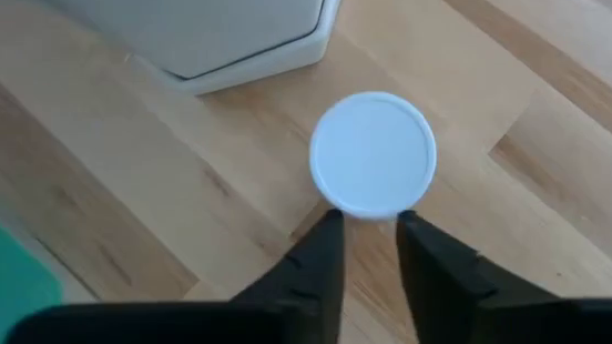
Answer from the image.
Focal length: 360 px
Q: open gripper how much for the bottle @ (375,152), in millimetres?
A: I'd put it at 34 millimetres.
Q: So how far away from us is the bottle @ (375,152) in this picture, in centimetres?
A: It's roughly 9.7 centimetres from the lens.
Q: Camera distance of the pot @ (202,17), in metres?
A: About 0.104 metres from the camera.
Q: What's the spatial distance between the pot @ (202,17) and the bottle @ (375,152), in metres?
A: Approximately 0.064 metres.
